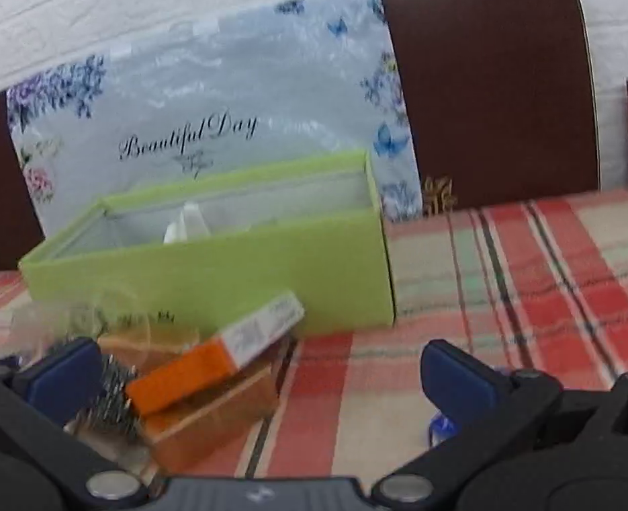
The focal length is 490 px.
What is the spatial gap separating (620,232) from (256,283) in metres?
0.305

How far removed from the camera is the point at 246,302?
1.086ft

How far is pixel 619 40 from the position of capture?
432mm

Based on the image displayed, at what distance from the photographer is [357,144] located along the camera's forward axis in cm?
49.6

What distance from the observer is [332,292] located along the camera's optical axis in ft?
1.066

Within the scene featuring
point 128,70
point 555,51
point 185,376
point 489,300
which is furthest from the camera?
point 128,70

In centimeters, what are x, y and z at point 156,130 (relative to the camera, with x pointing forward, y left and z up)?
(51.7, 17.1, 13.6)

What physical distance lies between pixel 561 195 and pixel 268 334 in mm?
376

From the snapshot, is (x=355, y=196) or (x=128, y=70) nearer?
(x=355, y=196)

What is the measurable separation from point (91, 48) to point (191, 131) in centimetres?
17.1

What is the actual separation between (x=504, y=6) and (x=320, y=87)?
0.207 metres

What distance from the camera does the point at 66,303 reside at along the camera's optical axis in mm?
344

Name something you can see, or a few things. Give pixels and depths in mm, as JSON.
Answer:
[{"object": "orange box", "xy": [211, 356], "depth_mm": 222}]

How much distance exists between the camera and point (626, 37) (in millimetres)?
429

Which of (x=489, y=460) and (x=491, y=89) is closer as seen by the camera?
(x=489, y=460)

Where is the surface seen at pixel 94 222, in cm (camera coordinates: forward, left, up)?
(45.2, 21.2, 3.1)

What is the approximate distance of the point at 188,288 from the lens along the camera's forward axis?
32.9 centimetres

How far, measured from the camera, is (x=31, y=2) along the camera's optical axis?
494mm
